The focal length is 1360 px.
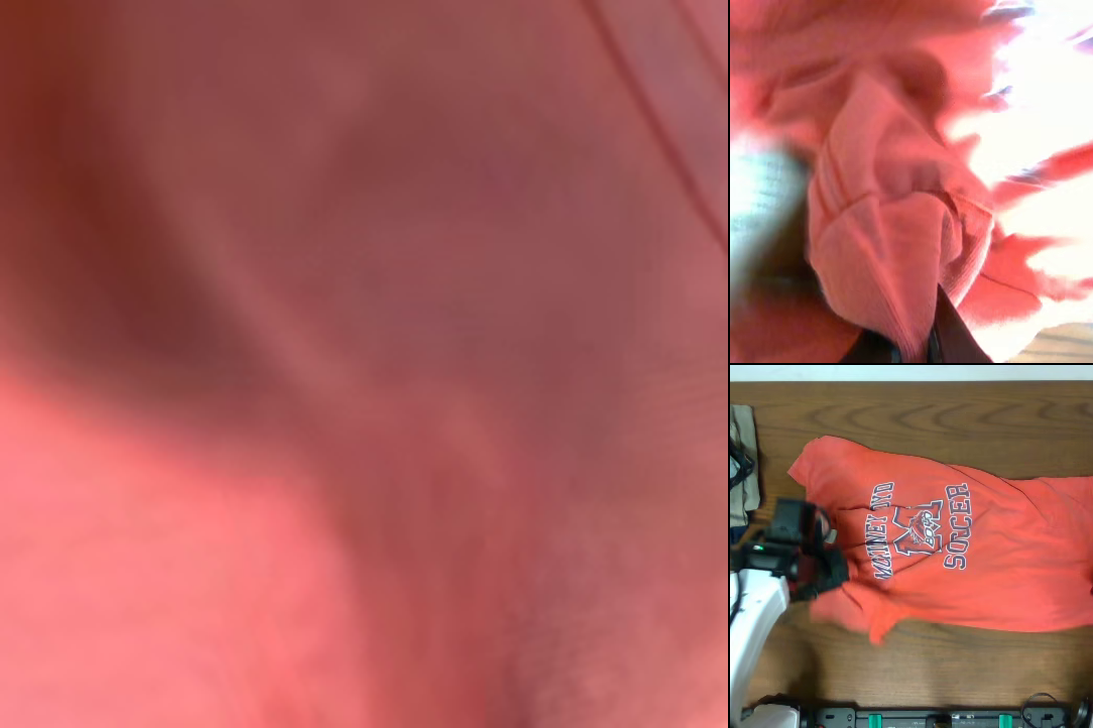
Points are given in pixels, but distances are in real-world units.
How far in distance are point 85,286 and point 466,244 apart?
3.3 cm

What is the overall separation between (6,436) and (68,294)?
1.6 centimetres

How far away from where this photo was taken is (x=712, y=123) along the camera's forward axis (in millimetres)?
110

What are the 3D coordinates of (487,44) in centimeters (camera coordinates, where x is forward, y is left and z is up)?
(11.0, -1.0, 2.6)

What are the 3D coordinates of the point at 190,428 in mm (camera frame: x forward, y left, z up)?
(124, 15, -6)

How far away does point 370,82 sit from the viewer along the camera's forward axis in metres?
0.112

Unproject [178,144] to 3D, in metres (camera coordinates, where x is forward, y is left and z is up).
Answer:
(0.115, 0.015, 0.018)

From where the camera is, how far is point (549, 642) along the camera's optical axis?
0.416ft

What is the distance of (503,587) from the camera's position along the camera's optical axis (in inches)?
4.96

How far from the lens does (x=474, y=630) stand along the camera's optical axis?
12.7 centimetres

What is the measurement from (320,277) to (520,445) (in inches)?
0.92

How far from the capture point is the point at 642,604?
0.409 ft

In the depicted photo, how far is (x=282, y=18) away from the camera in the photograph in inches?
4.38

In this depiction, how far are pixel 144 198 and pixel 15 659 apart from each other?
1.94 inches

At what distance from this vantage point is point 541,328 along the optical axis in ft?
0.386

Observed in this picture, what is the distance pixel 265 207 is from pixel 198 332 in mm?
13

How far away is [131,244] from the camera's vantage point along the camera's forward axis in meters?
0.118

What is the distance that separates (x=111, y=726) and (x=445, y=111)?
0.228 feet
